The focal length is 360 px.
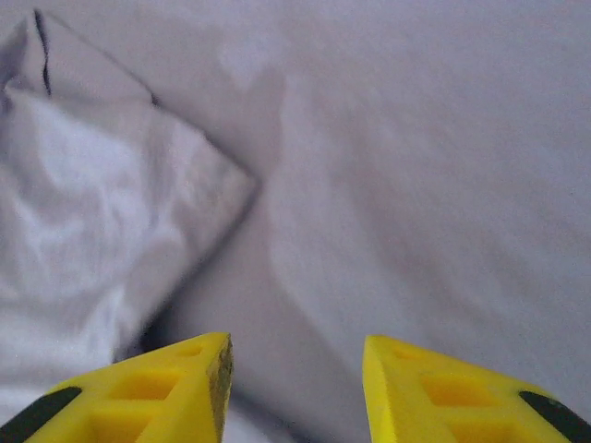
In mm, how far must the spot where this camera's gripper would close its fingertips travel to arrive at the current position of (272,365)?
69

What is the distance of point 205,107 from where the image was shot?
6.72 inches

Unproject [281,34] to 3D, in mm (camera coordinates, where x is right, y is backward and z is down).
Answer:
(-6, -159, -83)

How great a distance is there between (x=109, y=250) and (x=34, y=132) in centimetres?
8.8

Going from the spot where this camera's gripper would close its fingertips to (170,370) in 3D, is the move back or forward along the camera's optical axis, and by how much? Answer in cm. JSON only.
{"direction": "back", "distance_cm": 2.3}

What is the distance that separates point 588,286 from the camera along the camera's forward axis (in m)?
0.12

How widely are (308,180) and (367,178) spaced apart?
0.02 meters

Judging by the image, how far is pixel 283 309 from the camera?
155mm

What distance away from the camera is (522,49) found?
0.13 metres

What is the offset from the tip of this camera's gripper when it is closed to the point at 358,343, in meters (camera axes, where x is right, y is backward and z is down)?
(0.025, -0.051, 0.015)

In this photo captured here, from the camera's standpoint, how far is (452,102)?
0.447ft

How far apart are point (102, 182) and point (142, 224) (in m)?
0.04

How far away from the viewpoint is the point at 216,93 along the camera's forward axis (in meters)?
0.17

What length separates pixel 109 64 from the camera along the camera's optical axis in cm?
19.0

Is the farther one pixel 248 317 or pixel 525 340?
pixel 248 317

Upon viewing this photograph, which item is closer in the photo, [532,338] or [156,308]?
[532,338]

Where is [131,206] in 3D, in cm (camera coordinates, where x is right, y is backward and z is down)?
(-8.2, -18.3, -0.8)

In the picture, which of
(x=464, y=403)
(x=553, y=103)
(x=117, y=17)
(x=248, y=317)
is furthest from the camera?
(x=117, y=17)

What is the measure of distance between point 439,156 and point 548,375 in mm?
86

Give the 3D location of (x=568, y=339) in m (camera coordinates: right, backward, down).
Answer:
(0.094, -0.123, 0.040)

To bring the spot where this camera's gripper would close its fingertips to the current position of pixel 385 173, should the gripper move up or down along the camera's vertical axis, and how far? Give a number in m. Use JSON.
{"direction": "up", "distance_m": 0.053}

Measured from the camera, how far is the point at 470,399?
6.9 cm

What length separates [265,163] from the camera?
160 mm

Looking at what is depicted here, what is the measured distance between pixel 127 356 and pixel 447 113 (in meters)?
0.18

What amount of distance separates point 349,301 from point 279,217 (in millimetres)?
46

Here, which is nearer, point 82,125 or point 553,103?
point 553,103

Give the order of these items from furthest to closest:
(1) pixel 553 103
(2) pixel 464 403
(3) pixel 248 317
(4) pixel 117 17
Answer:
1. (4) pixel 117 17
2. (3) pixel 248 317
3. (1) pixel 553 103
4. (2) pixel 464 403
